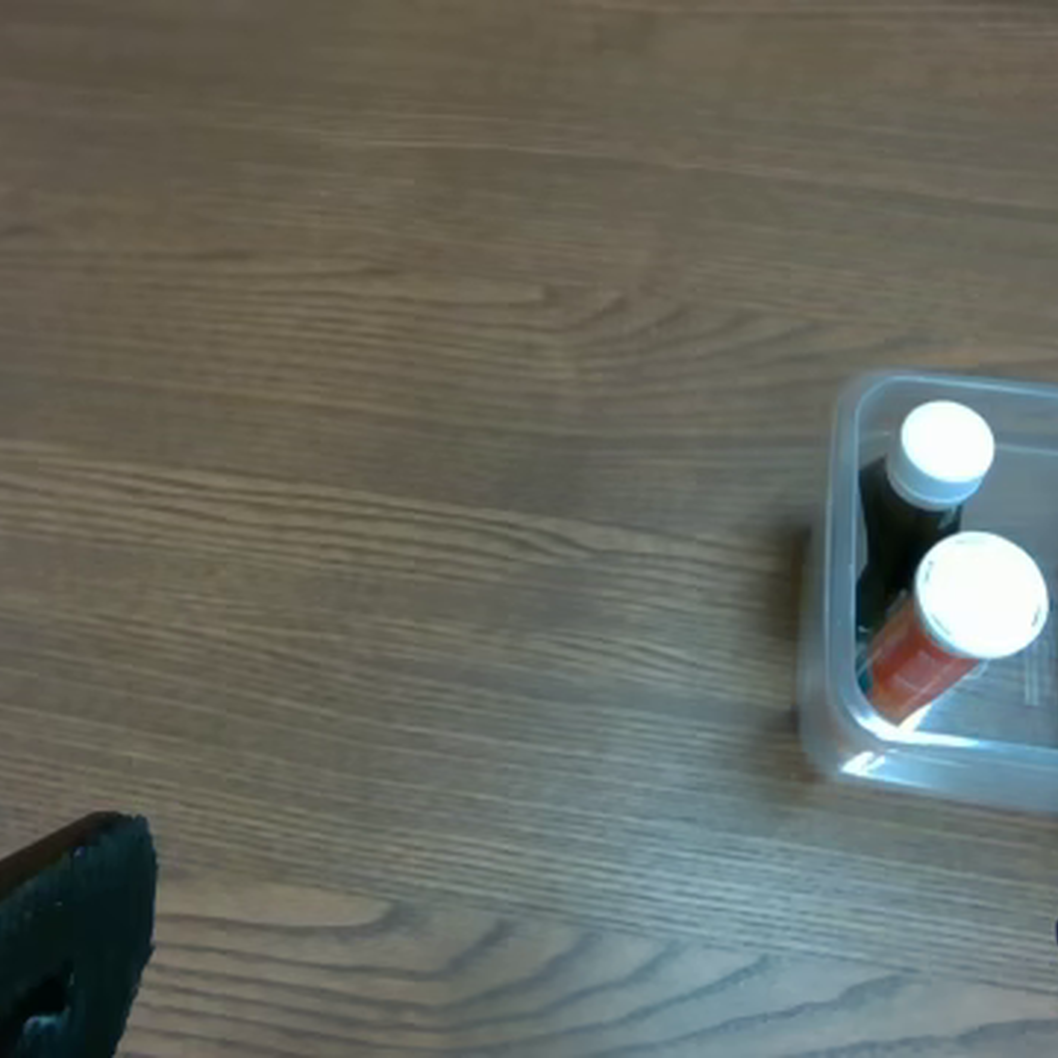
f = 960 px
### Depth of the white cap at (977, 574) from the viewer? Round it.
Roughly 25 cm

### How far should the jaws open to grab the white cap at (977, 574)? Round it.
Roughly 3 cm

